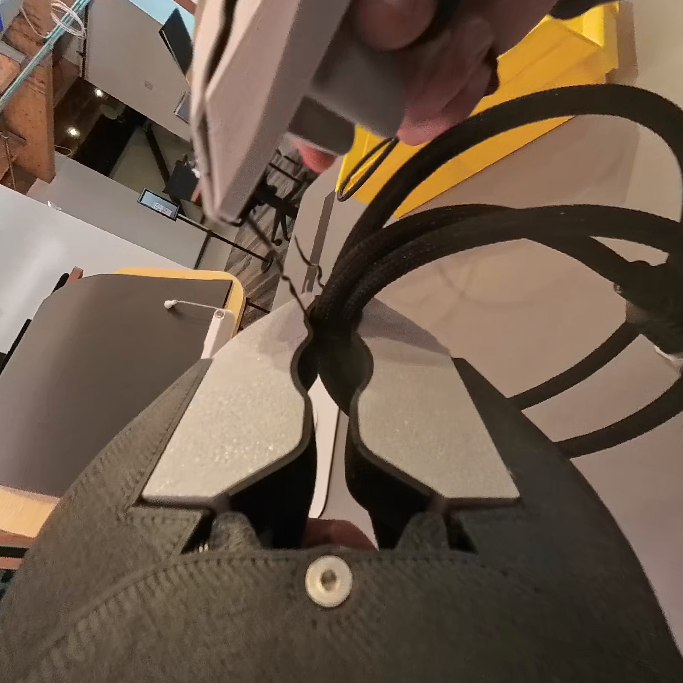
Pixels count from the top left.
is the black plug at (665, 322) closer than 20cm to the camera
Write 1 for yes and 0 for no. 1
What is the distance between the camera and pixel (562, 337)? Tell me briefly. It's about 28.3cm away.
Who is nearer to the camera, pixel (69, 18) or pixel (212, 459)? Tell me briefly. Pretty sure it's pixel (212, 459).
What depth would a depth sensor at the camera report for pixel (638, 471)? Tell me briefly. Pixel (638, 471) sits about 22.2cm away.
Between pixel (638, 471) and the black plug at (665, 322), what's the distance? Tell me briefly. Looks like 16.8cm.
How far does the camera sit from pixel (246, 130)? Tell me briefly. Its depth is about 8.3cm.
